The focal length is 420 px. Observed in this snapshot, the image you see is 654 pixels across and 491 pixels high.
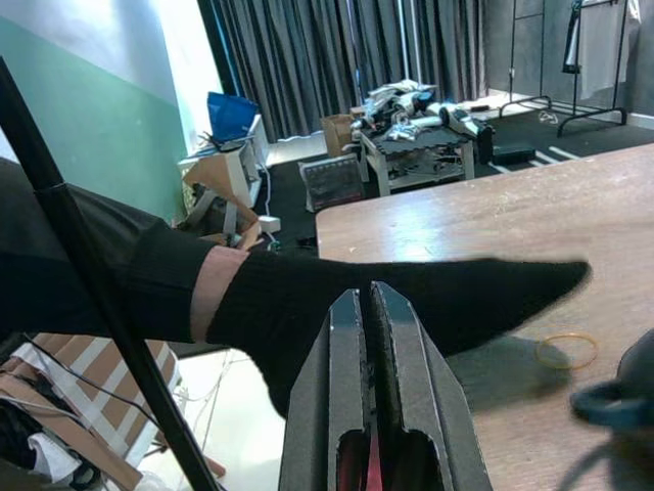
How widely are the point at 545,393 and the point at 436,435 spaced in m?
0.247

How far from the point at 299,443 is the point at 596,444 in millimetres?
239

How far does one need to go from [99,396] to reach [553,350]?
654 millimetres

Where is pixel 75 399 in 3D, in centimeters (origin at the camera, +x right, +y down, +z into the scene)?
(-37.2, 22.5, 60.2)

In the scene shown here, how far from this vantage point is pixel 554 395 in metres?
0.265

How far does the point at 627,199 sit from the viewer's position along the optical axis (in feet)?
1.618

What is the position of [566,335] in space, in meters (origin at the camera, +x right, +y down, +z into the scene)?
(0.180, 0.067, 0.311)

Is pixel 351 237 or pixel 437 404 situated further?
pixel 351 237

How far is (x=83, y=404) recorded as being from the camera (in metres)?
0.615

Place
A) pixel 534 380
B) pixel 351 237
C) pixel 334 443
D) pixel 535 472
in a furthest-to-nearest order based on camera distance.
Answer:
1. pixel 351 237
2. pixel 534 380
3. pixel 535 472
4. pixel 334 443

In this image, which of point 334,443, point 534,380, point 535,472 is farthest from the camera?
point 534,380

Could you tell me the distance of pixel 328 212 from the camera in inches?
24.82

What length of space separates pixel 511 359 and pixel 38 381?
0.608 meters

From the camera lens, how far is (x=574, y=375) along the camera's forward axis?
0.275 meters

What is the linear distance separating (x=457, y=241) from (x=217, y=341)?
0.310m

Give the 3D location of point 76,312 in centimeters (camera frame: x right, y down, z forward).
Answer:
(-16.1, 4.2, 26.1)

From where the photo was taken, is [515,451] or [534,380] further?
[534,380]

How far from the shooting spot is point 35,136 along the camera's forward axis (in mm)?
216

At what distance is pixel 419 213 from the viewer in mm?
570

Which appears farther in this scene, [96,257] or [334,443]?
[96,257]

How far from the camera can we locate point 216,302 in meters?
0.264

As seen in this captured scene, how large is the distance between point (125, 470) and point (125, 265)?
516 mm

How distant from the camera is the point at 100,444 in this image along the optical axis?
1.960 ft
